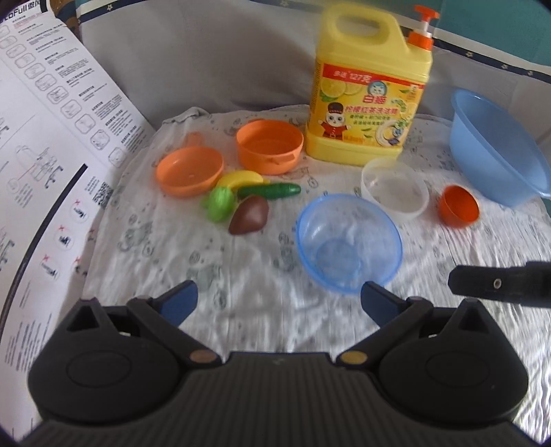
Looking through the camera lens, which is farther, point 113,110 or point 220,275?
point 113,110

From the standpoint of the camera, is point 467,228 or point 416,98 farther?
point 467,228

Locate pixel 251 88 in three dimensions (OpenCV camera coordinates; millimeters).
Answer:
(-49, -246, 430)

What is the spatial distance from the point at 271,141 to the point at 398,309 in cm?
32.0

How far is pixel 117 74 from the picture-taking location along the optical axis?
39.7cm

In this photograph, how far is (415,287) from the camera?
0.801 feet

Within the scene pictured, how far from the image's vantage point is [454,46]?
30.9cm

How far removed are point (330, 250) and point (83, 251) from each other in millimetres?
319

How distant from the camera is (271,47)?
0.368 m

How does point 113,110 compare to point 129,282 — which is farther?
point 113,110

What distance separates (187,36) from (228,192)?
1.071ft

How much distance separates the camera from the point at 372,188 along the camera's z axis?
12.79 inches

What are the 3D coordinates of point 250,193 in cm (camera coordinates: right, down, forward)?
(-3.2, -3.2, 30.1)

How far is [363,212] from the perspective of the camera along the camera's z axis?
0.864ft

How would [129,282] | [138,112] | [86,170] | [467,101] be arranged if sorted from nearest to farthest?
[129,282]
[86,170]
[467,101]
[138,112]

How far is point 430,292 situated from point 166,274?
0.944 ft

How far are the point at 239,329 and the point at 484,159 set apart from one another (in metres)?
0.415

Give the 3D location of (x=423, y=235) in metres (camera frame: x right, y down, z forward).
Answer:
(0.183, 0.019, 0.286)

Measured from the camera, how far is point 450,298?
0.235 metres

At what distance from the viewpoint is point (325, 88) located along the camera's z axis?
11.05 inches

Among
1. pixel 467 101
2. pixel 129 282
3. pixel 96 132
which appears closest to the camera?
pixel 129 282

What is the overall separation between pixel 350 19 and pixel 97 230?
442 millimetres

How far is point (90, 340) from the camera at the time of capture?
0.055 m
